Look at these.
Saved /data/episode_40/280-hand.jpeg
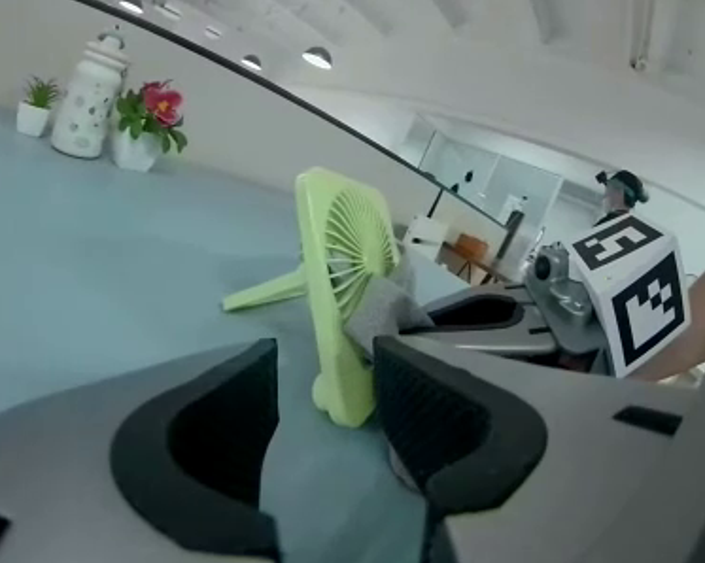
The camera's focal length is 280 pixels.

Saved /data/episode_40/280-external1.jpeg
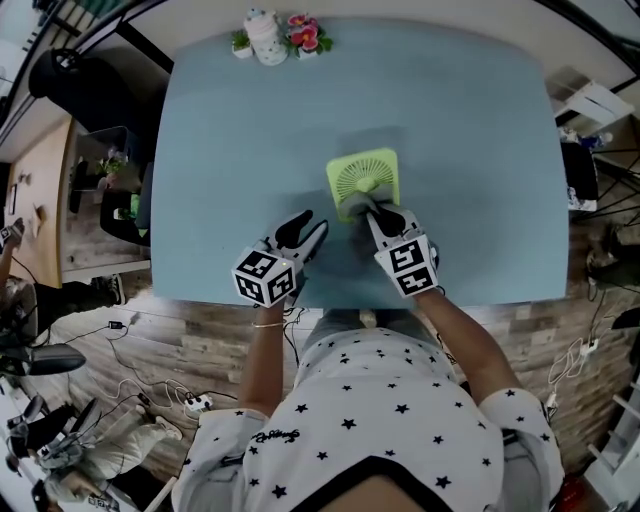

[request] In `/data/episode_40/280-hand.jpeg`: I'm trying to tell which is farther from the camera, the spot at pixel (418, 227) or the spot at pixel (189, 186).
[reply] Between the spot at pixel (418, 227) and the spot at pixel (189, 186), the one lying at greater depth is the spot at pixel (418, 227).
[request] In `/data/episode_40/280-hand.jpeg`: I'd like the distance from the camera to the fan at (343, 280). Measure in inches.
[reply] The depth of the fan at (343, 280) is 6.8 inches.
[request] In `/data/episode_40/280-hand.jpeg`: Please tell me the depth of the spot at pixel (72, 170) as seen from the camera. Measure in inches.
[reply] Seen from the camera, the spot at pixel (72, 170) lies at a depth of 9.4 inches.
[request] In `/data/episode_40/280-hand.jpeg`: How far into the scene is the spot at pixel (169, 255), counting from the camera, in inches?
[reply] The spot at pixel (169, 255) is at a depth of 9.2 inches.
